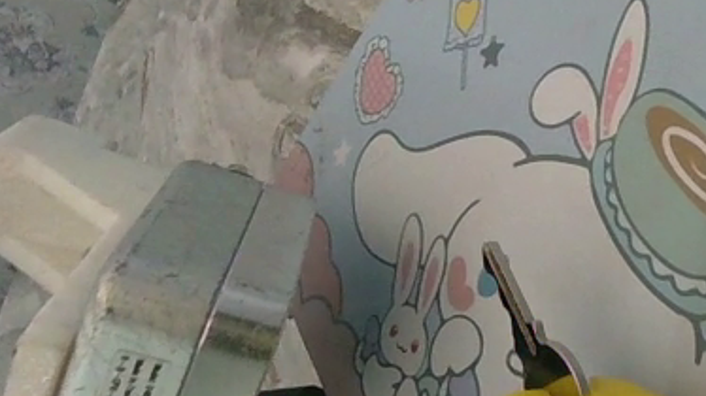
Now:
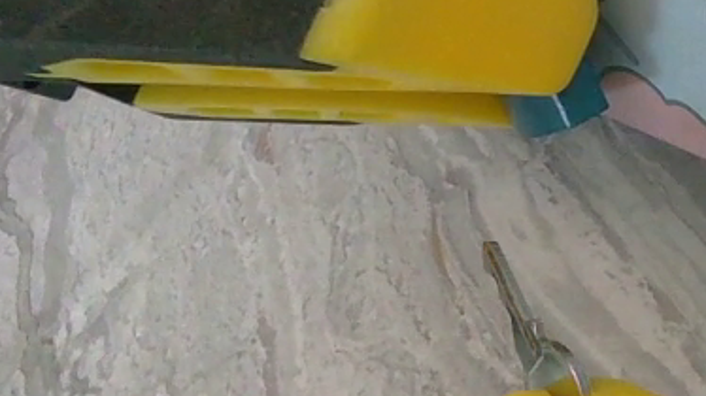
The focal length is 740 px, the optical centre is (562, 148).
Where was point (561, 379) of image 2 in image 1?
moved
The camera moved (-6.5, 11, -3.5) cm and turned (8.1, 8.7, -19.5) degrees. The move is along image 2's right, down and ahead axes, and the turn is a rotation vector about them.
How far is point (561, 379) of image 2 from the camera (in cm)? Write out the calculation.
Same point in image 1: it moved, so can't triangulate
Estimated depth ≈ 9.1 cm
